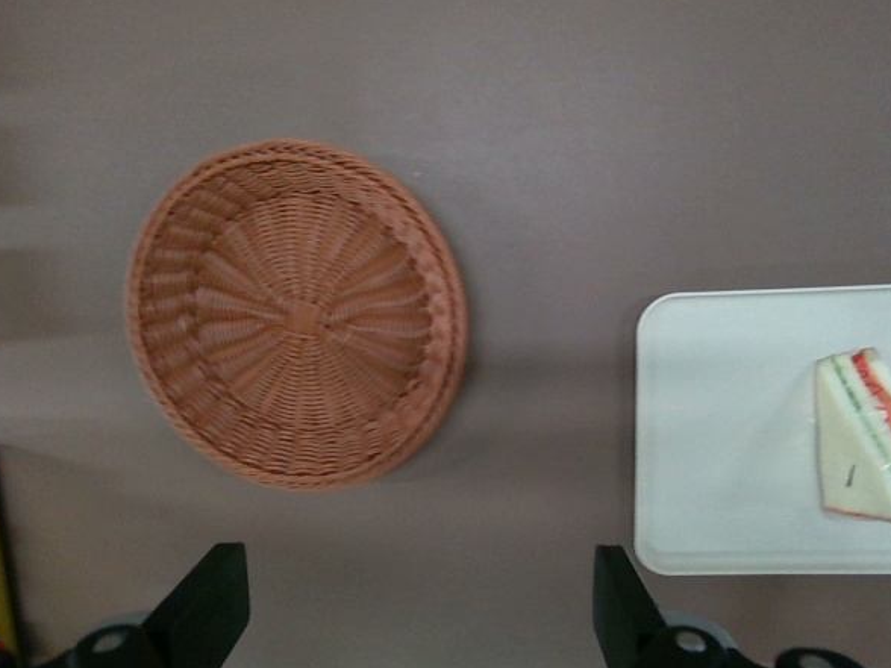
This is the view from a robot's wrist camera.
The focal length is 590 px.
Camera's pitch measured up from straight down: 12 deg
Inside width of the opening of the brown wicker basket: 27.4 cm
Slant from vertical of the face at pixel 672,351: 89 deg
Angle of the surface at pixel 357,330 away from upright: 89 deg
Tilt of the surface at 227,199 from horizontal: 61 deg
